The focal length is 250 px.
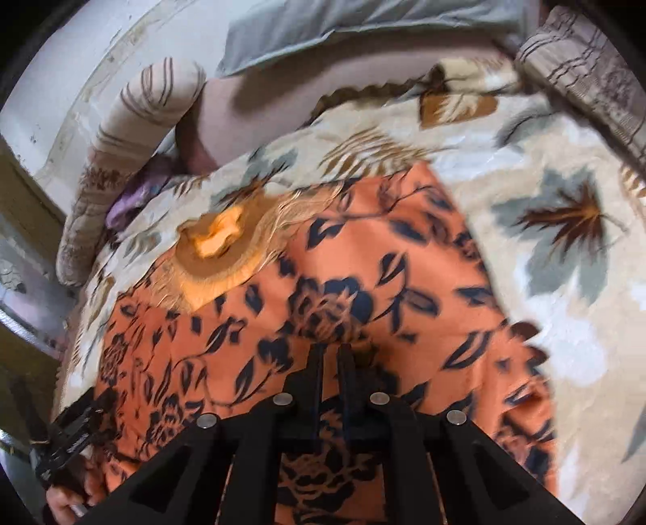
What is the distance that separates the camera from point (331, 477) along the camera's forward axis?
9.7 centimetres

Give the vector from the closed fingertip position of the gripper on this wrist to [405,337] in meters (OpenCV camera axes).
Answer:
(0.040, -0.008, -0.004)

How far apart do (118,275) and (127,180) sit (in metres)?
0.199

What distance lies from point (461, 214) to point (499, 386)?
0.384 ft

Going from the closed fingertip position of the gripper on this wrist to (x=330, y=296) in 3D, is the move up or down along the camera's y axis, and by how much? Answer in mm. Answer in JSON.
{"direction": "up", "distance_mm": 29}

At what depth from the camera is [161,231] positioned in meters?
0.371

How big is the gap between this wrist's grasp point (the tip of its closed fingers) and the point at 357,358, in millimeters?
16

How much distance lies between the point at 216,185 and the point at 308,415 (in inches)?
16.25

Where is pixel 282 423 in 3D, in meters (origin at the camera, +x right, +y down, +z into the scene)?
(-0.014, 0.043, 0.066)

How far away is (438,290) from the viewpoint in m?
0.128

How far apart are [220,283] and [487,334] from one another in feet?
0.709

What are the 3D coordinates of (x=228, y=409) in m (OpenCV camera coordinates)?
(-0.065, 0.083, 0.138)

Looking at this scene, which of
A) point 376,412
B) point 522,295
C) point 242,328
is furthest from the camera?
point 242,328

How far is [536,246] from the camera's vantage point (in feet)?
0.424

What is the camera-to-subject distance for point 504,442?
7.6cm

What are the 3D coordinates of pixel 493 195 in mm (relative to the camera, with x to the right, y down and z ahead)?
(139, -74, 163)

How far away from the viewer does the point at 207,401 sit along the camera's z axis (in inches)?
5.76

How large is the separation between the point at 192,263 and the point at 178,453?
9.78 inches

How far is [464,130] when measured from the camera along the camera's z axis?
22.6cm

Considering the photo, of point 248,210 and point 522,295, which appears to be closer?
point 522,295

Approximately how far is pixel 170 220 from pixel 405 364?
44.7cm

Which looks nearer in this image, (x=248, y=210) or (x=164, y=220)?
(x=248, y=210)

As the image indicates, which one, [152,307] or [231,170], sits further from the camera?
[231,170]

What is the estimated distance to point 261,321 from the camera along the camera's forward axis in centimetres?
17.4

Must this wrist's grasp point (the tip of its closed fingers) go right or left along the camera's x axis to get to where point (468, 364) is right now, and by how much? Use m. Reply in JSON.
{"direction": "right", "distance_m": 0.068}

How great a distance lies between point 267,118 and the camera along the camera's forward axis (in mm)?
358

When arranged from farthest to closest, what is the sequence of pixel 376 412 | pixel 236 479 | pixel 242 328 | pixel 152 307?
pixel 152 307 → pixel 242 328 → pixel 376 412 → pixel 236 479
